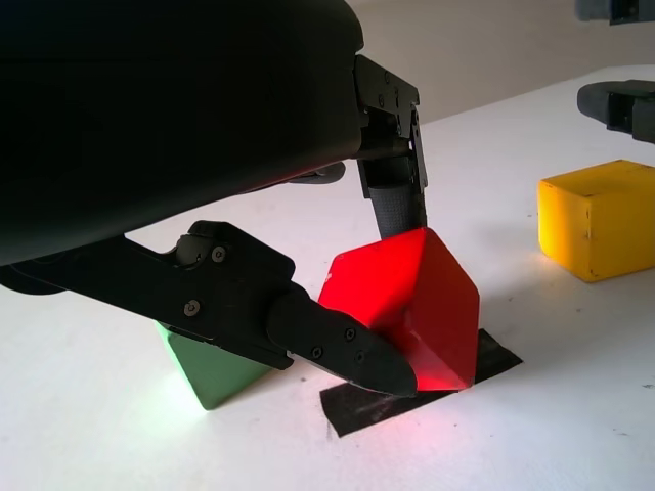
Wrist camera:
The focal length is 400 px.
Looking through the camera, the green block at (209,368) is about 0.178m away.
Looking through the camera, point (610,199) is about 0.173m away.
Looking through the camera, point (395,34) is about 0.554m away.
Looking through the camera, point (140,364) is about 0.228m away.
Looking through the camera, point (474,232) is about 0.258m away.
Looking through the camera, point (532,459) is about 0.127m away.
